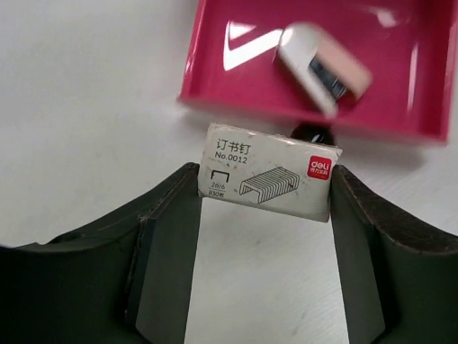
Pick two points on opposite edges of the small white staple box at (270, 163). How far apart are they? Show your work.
True span ≈ 3.1 cm
Edges: (261, 208), (276, 135)
Span in the image = √((276 − 261)² + (208 − 135)²) = 75 px
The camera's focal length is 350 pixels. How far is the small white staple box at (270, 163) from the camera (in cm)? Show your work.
Depth = focal length × true span / span in the image = 350 × 3.1 / 75 = 14.5 cm
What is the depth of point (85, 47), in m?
0.244
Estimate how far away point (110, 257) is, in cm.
6.6
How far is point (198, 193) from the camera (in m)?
0.132
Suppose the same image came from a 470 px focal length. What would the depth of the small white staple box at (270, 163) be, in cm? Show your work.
Depth = focal length × true span / span in the image = 470 × 3.1 / 75 = 19.4 cm
